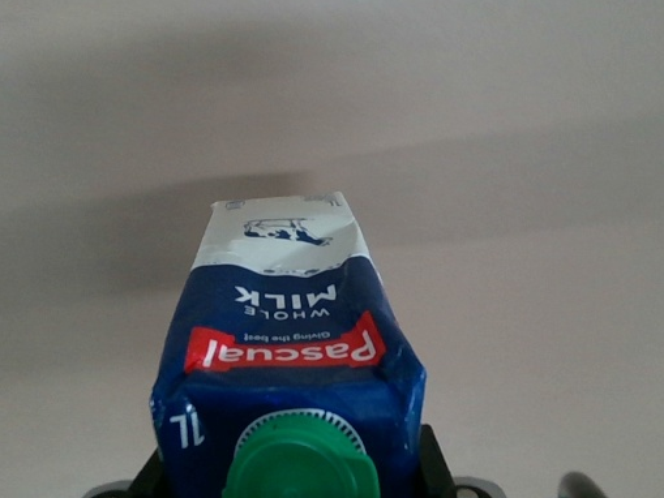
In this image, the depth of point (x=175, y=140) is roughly 36.0 centimetres.
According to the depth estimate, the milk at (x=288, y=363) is 11.9 centimetres from the camera.
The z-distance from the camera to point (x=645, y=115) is 36.9 centimetres.
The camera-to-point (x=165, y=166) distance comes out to 36.8 centimetres.
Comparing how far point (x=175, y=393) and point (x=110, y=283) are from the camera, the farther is point (x=110, y=283).
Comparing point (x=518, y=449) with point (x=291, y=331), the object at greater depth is point (x=518, y=449).
